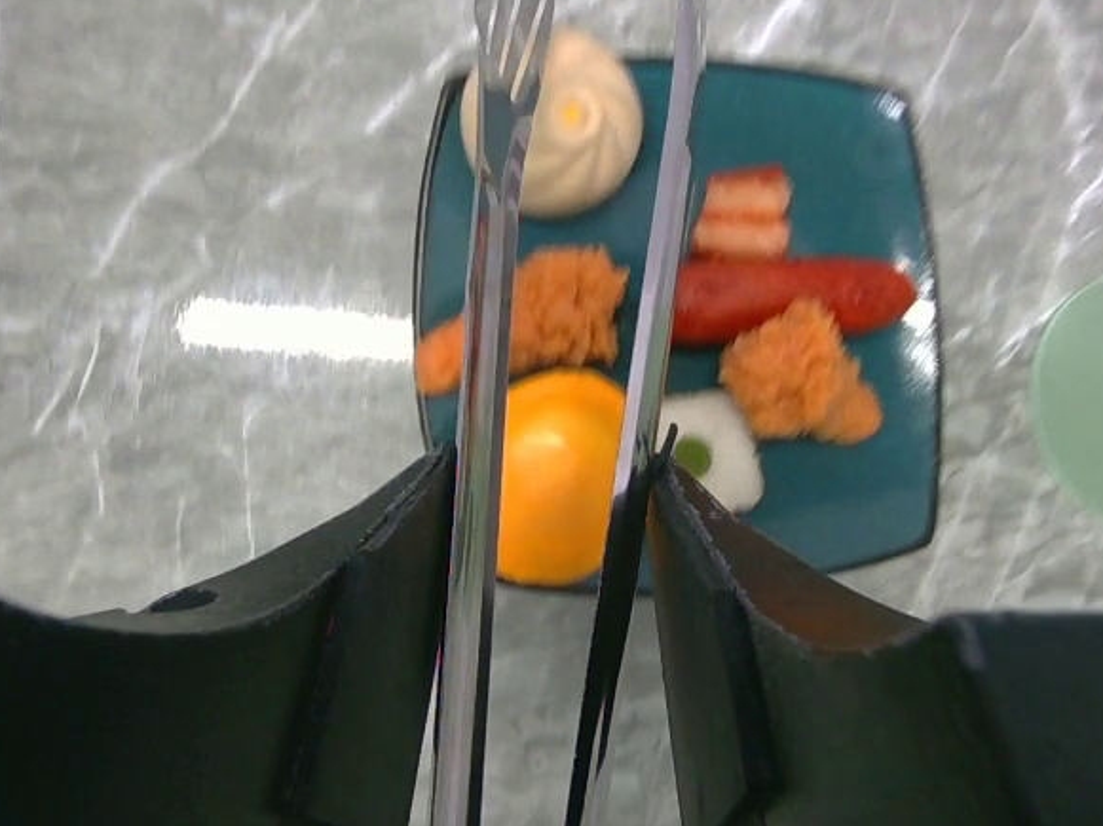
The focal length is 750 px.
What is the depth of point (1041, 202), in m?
0.30
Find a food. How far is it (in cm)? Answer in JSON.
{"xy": [587, 135], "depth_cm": 22.6}
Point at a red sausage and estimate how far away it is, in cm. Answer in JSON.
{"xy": [726, 297], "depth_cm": 23.6}
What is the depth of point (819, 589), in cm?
8.2
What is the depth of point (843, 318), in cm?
24.7
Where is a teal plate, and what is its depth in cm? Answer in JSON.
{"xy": [843, 507], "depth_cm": 26.2}
